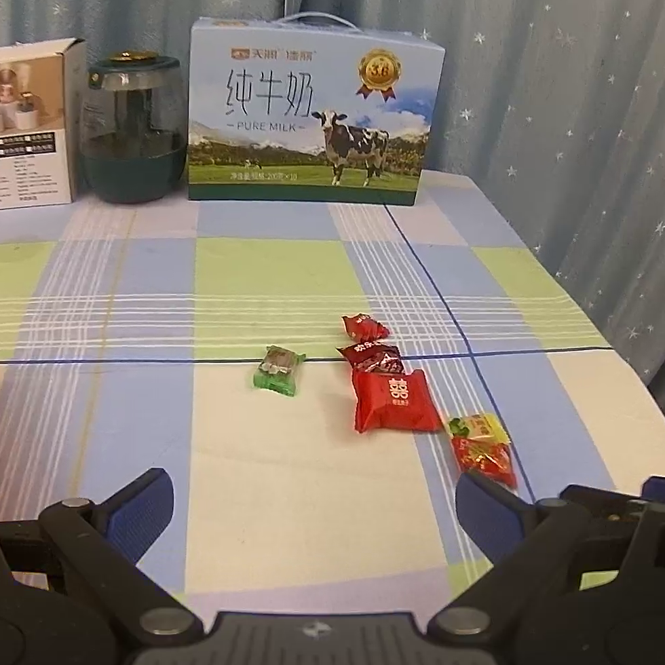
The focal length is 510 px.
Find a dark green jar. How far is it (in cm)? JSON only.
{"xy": [134, 117], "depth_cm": 47.7}
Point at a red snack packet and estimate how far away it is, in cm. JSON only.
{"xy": [387, 399], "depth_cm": 32.7}
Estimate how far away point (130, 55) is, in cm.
45.6
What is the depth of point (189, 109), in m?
0.48
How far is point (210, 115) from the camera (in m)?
0.49
